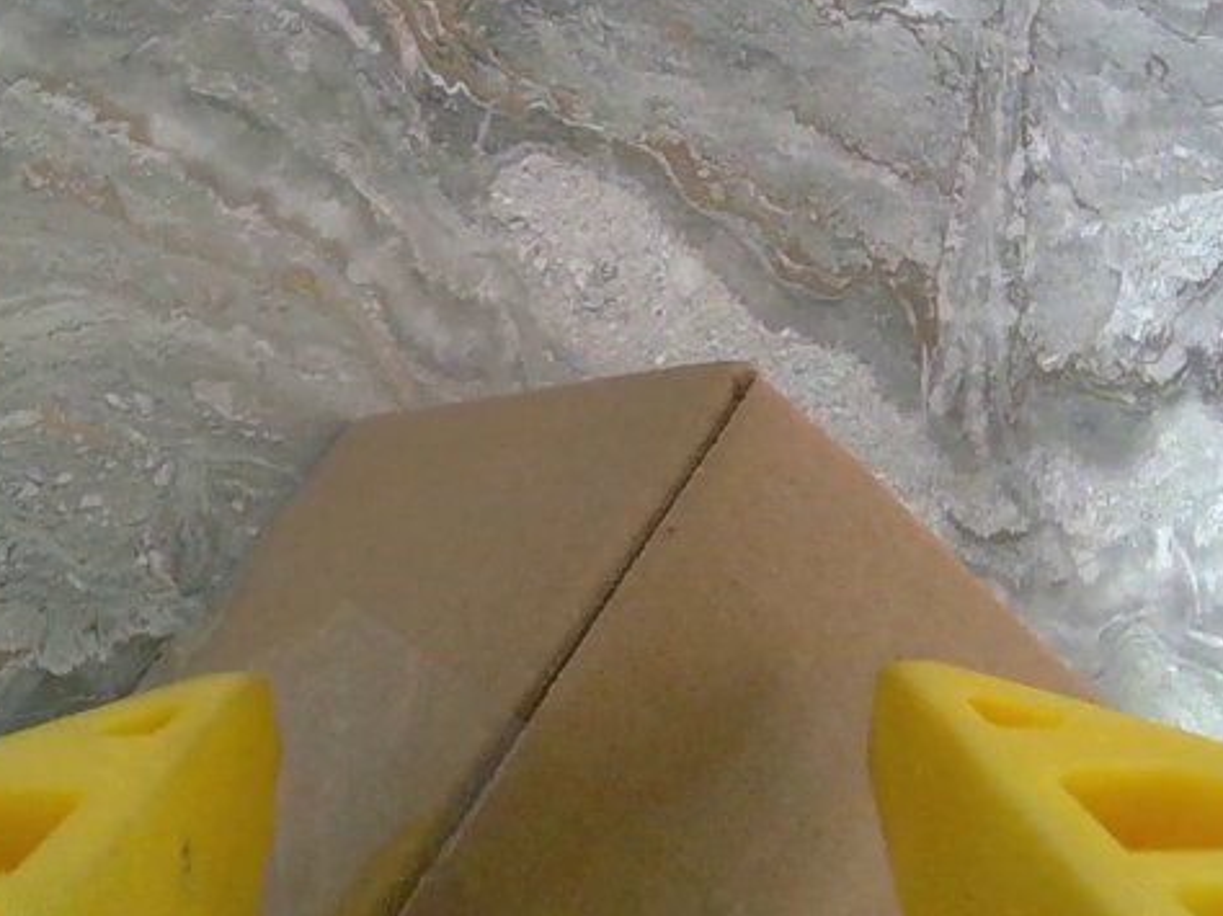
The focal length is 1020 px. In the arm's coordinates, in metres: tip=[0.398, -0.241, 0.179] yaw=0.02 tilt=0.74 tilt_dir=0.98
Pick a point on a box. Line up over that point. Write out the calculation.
Box: pixel (504, 790)
Spot straight below the gripper: (512, 698)
Error right in the image ~ -0.002 m
Error up in the image ~ -0.008 m
Image right, in the arm's axes = (cos(yaw), sin(yaw)) = (cos(0.02), sin(0.02)) = (1.000, 0.020)
Image up, in the arm's axes = (-sin(yaw), cos(yaw)) = (-0.020, 1.000)
Move = error right * image right + error up * image up = -0.002 * (1.000, 0.020) + (-0.008) * (-0.020, 1.000) = (-0.002, -0.008) m
New position = tip + move = (0.398, -0.241) + (-0.002, -0.008) = (0.396, -0.249) m
Distance to move = sqrt((-0.002)**2 + (-0.008)**2) = 0.008 m
Lined up before moving (within 0.02 m)? 0.008 < 0.02, so yes
